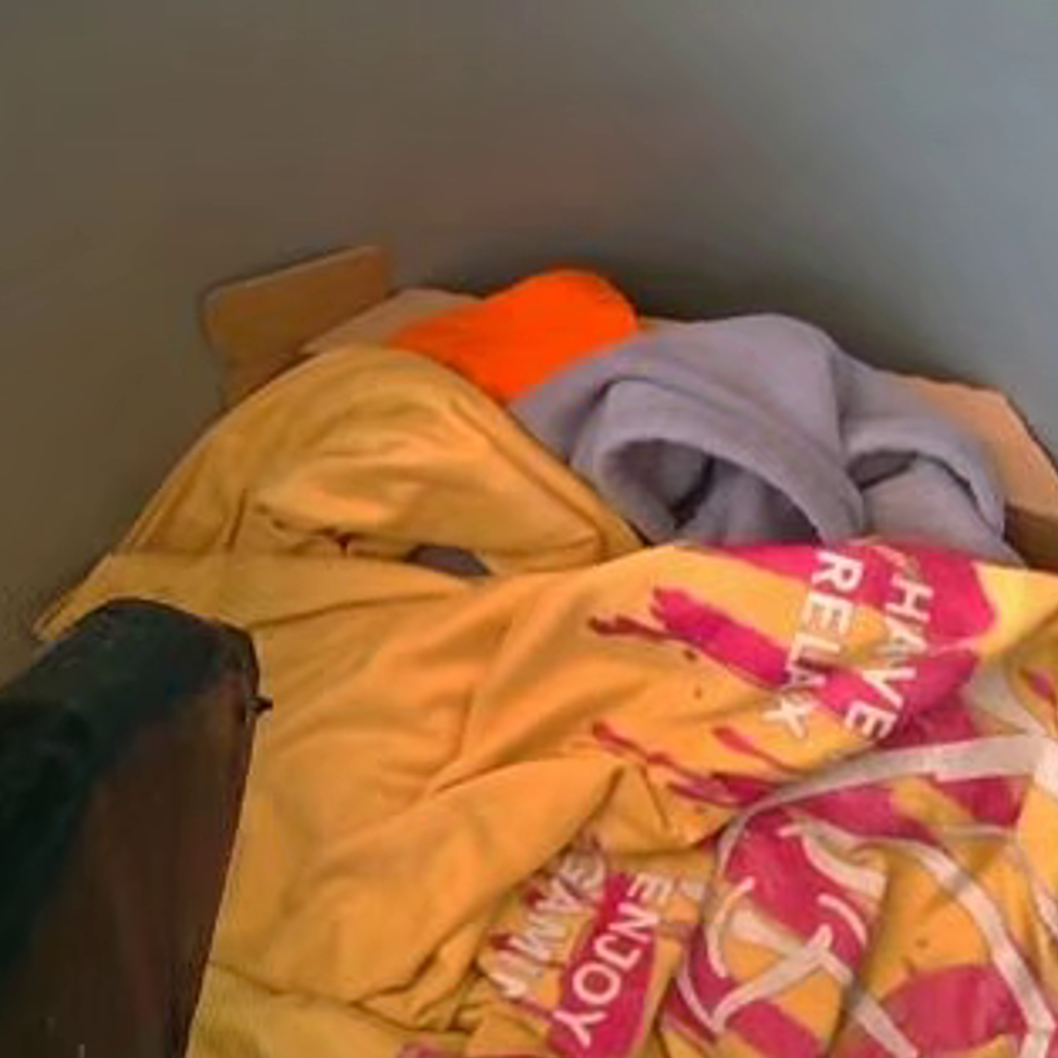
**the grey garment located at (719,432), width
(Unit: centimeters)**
5.0 cm

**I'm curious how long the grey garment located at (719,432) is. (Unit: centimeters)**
10.5 cm

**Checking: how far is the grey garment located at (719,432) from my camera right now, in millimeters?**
294 mm

